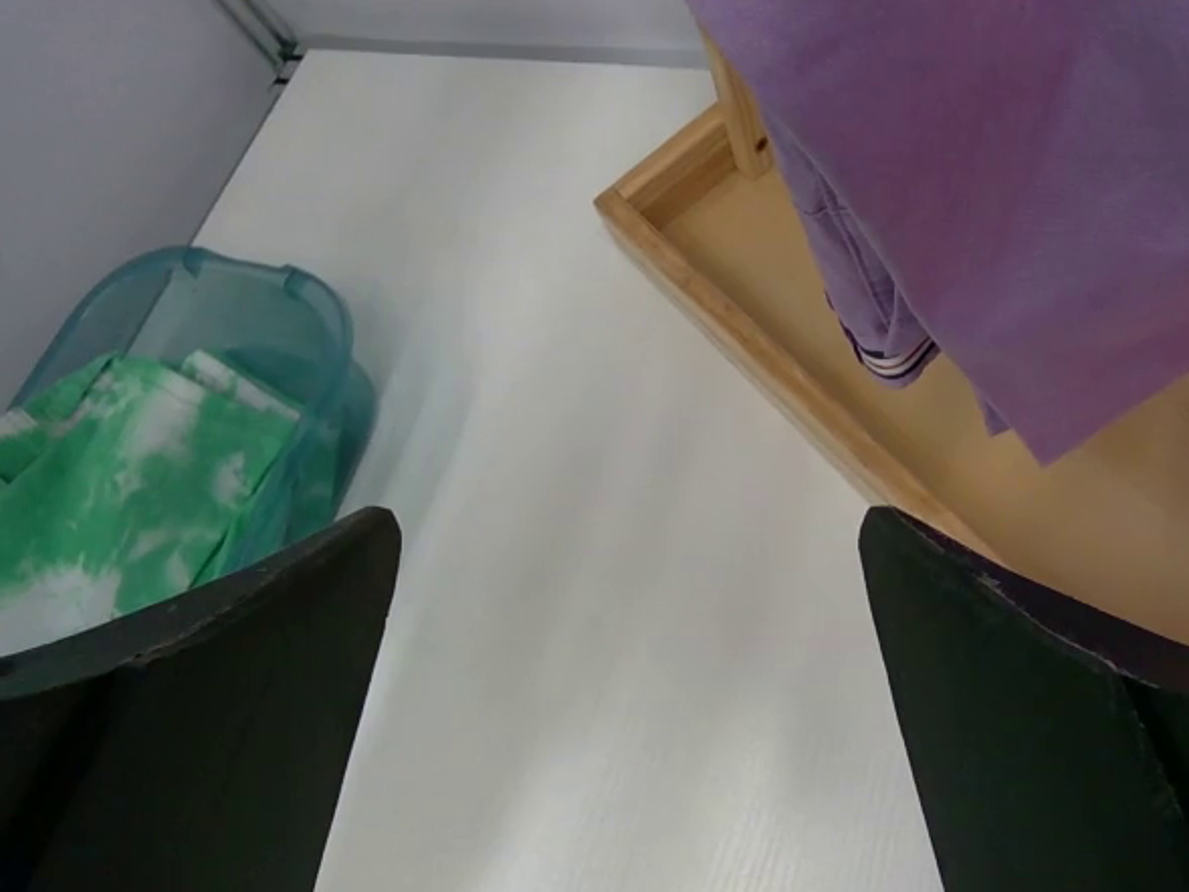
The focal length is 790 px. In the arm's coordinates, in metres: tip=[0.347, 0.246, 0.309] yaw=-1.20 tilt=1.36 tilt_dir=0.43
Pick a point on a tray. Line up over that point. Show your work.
Tray: pixel (1159, 521)
Spot straight below the gripper: (795, 710)
Error right in the picture: about 0.184 m
Error up in the picture: about 0.079 m
Picture right, in the arm's axes = (cos(yaw), sin(yaw)) = (cos(-1.20), sin(-1.20)) = (0.362, -0.932)
Picture up, in the arm's axes = (-sin(yaw), cos(yaw)) = (0.932, 0.362)
Move = error right * picture right + error up * picture up = 0.184 * (0.362, -0.932) + 0.079 * (0.932, 0.362) = (0.140, -0.143) m
New position = tip + move = (0.347, 0.246) + (0.140, -0.143) = (0.487, 0.103) m
Distance to move = sqrt(0.140^2 + (-0.143)^2) = 0.200 m
Lined up already (within 0.02 m)? 0.200 >= 0.02, so no
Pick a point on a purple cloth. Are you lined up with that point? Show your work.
Purple cloth: pixel (1046, 112)
Spot straight below the gripper: (795, 710)
Error right in the picture: about 0.082 m
Error up in the picture: about 0.057 m
Picture right, in the arm's axes = (cos(yaw), sin(yaw)) = (cos(-1.20), sin(-1.20)) = (0.362, -0.932)
Picture up, in the arm's axes = (-sin(yaw), cos(yaw)) = (0.932, 0.362)
Move = error right * picture right + error up * picture up = 0.082 * (0.362, -0.932) + 0.057 * (0.932, 0.362) = (0.083, -0.056) m
New position = tip + move = (0.347, 0.246) + (0.083, -0.056) = (0.430, 0.190) m
Distance to move = sqrt(0.083^2 + (-0.056)^2) = 0.100 m
Lined up (within 0.02 m)? 0.100 >= 0.02, so no
